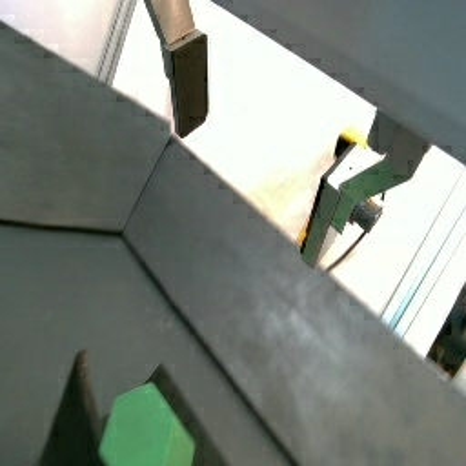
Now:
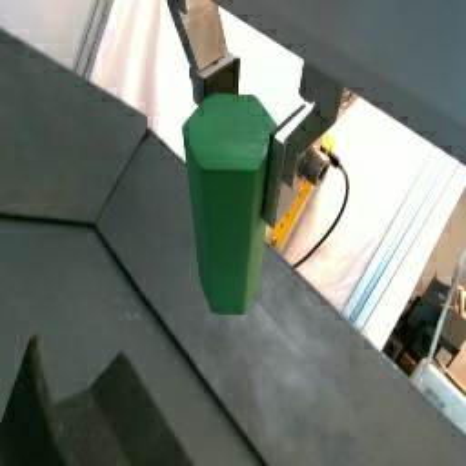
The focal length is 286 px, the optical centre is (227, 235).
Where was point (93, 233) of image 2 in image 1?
[121, 242]
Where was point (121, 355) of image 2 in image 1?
[160, 368]
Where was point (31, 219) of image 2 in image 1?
[62, 229]
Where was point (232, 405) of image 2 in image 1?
[271, 418]
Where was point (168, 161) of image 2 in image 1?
[193, 165]
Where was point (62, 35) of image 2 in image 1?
[84, 47]
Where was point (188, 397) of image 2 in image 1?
[226, 411]
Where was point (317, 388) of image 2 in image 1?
[362, 400]
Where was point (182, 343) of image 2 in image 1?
[217, 353]
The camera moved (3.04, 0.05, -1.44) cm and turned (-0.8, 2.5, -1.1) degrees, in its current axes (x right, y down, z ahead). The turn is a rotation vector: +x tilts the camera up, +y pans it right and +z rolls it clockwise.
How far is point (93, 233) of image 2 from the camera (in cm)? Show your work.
Same point in image 1: (121, 242)
Lens distortion: small
Corrected for the turn = (121, 242) rotated by (0.8, -2.5, 1.1) degrees = (107, 236)
Shift in x = 107 − 93 = 14 px
Pixels from centre = 107 − 227 = -120 px
Depth = (focal length × move right − pixels from centre × move ahead) / shift = (286 × 3.04 − (-120) × (-1.44)) / 14 = (869.44 − 172.8) / 14 = 696.64 / 14 = 49.8 cm
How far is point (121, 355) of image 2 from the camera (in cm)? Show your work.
Same point in image 1: (160, 368)
Lens distortion: small, but non-square pixels can throw off triangulation
Estimated depth ≈ 29.4 cm
